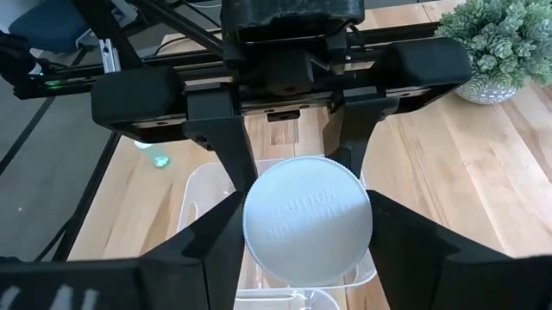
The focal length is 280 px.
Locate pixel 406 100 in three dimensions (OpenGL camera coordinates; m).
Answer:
(0.073, 0.032, -0.162)

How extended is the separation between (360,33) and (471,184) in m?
0.34

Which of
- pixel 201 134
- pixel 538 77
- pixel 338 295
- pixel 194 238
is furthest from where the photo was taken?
pixel 538 77

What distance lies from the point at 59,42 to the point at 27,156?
76.6 cm

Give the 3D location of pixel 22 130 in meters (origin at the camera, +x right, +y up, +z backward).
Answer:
(-1.706, 0.158, -1.820)

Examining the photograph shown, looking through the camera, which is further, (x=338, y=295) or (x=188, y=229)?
(x=338, y=295)

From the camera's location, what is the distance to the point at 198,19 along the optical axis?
510 mm

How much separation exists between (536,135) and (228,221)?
474 millimetres

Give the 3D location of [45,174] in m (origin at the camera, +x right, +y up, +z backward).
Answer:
(-1.345, -0.113, -1.570)

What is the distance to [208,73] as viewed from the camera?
542mm

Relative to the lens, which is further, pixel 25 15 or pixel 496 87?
pixel 25 15

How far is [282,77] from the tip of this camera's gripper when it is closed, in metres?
0.06

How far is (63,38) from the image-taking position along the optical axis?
139.2 cm

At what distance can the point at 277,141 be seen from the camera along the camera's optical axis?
0.43m

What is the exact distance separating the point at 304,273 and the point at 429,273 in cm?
4.6

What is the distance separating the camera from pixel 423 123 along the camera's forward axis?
41.8 centimetres

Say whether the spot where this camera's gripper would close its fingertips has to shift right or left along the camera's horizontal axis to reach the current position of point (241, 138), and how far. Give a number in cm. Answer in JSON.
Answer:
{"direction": "left", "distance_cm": 3.0}

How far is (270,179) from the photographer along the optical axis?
0.335 ft

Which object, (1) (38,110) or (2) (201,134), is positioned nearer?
(2) (201,134)

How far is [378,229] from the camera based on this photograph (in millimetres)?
89

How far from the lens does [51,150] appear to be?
1678mm

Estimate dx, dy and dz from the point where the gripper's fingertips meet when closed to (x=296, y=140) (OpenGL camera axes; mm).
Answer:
(12, 40, -322)

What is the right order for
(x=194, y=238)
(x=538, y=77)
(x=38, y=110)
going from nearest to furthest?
1. (x=194, y=238)
2. (x=538, y=77)
3. (x=38, y=110)

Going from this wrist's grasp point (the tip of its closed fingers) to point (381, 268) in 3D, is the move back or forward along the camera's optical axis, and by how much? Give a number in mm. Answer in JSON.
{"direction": "back", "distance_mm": 21}

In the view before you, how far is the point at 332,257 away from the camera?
9.8 centimetres

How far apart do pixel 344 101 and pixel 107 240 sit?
0.39m

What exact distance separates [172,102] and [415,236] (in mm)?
116
